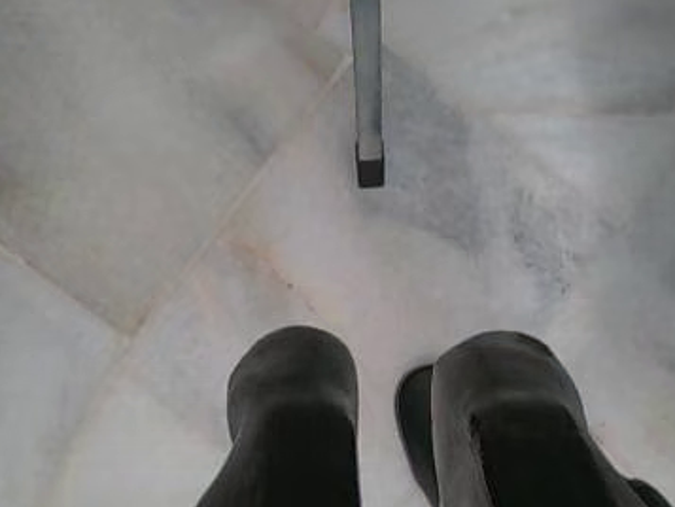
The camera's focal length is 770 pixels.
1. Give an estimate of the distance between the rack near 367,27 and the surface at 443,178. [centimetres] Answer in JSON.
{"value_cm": 17.9}
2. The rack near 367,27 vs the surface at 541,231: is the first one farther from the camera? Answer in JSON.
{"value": false}
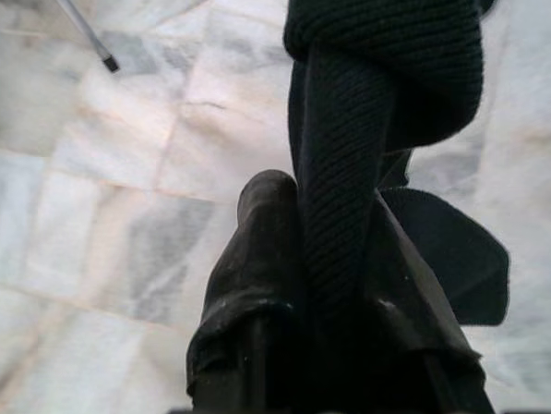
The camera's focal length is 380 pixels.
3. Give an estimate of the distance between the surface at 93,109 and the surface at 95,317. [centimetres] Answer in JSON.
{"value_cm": 44.4}
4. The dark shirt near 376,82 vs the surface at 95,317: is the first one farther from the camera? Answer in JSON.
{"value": false}
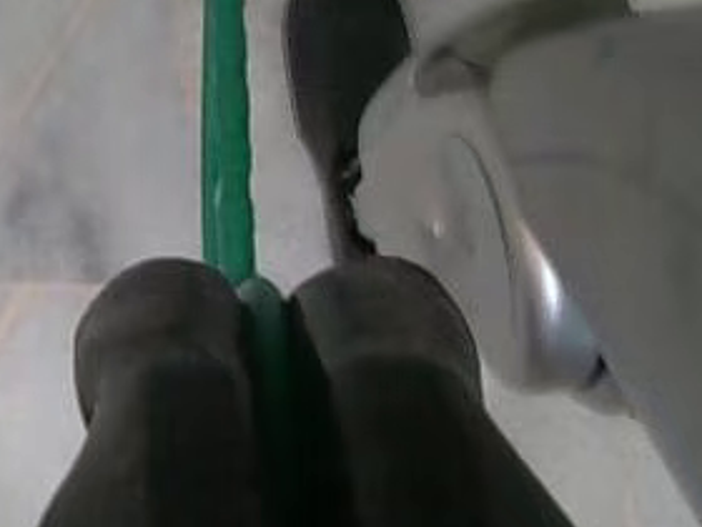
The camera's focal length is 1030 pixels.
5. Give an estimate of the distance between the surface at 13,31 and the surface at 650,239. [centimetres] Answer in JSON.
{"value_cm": 47.9}
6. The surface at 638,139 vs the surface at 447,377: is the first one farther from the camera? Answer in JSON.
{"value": true}
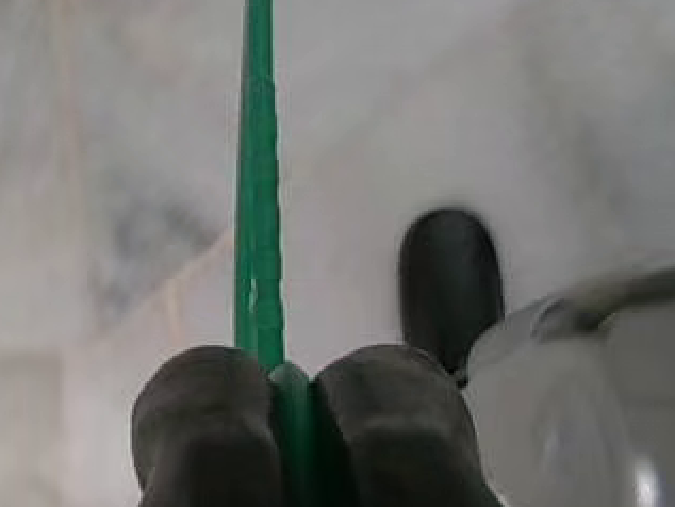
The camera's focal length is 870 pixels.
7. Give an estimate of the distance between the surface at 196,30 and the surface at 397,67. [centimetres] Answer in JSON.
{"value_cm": 14.2}
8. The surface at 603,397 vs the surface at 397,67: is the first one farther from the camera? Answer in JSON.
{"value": false}
